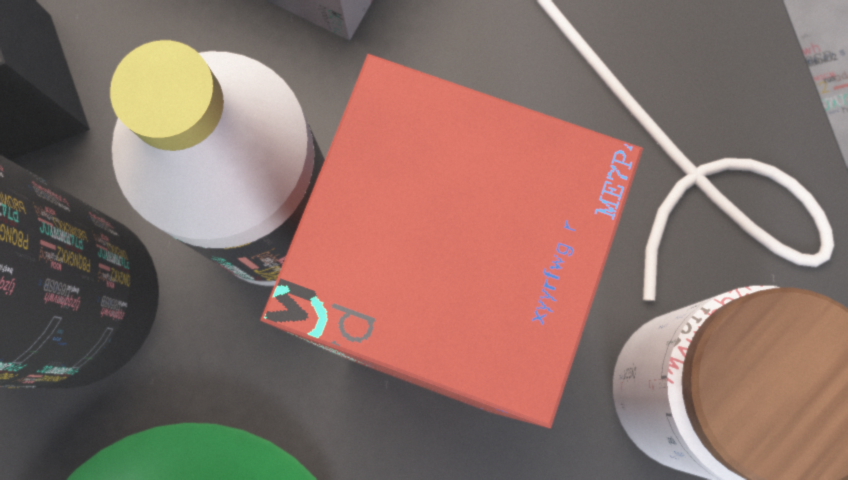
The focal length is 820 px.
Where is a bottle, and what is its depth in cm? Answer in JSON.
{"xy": [214, 154], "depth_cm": 26.1}
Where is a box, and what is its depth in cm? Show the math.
Location: (454, 241)
Edge pixels: (312, 193), (595, 290)
Apparent size = √((595 - 312)² + (290 - 193)²) = 299 px
Physical size ≈ 7.2 cm
Distance from the camera = focal length · physical size / apparent size = 820 · 7.2 / 299 = 19.7 cm
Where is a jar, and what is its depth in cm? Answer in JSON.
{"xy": [741, 386], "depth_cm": 27.8}
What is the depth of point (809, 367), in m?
0.279
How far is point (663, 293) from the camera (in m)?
0.402
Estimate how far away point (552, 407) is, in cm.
18.9
